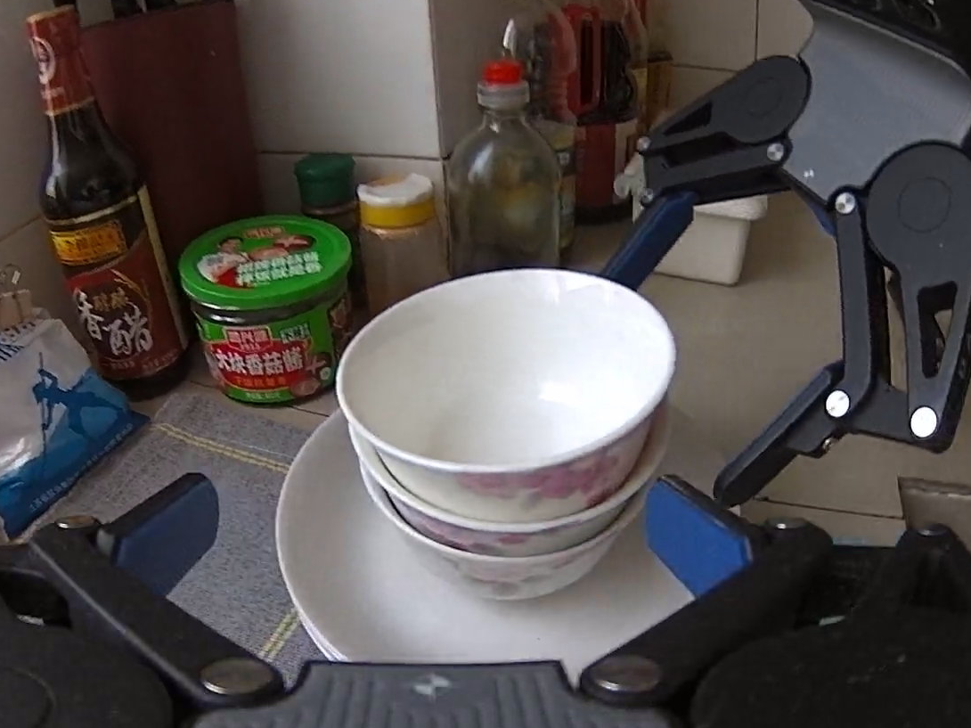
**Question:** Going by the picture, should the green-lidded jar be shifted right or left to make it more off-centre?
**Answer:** left

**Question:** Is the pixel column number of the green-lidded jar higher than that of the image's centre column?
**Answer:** no

